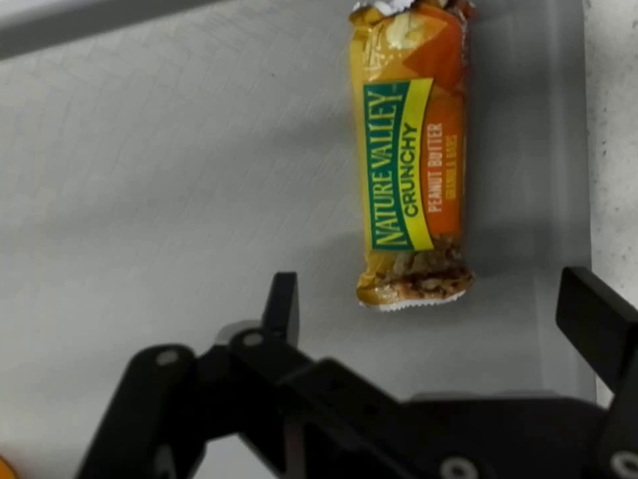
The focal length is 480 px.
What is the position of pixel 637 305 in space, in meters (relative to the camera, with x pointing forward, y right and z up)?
(0.237, 0.159, -0.033)

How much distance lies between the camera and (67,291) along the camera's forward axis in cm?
23.5

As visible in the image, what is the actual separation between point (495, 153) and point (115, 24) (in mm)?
159

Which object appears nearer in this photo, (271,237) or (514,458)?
(514,458)

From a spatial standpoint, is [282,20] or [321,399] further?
[282,20]

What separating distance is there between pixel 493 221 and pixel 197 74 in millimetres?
141

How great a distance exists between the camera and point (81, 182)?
0.696 ft

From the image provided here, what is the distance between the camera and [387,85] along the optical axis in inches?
6.65

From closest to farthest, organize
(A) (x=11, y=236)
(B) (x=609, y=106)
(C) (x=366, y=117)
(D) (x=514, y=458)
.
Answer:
(D) (x=514, y=458)
(C) (x=366, y=117)
(B) (x=609, y=106)
(A) (x=11, y=236)

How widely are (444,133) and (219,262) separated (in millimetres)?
117

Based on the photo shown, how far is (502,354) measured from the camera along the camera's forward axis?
248 millimetres

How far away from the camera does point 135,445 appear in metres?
0.083

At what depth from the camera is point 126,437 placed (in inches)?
3.33

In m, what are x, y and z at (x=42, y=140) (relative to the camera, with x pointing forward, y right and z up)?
(0.205, -0.114, 0.041)

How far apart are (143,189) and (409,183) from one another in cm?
11.4

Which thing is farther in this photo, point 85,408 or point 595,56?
point 85,408

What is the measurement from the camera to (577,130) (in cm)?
18.4

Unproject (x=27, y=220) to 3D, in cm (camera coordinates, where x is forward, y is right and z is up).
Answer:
(22.0, -12.9, 0.8)

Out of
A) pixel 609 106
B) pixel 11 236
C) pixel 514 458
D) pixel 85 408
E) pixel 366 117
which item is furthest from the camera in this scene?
pixel 85 408

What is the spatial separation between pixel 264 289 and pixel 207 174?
0.200 feet

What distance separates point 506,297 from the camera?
234mm

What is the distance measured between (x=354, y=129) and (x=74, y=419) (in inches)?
8.50

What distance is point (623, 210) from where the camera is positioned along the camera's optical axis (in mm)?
216
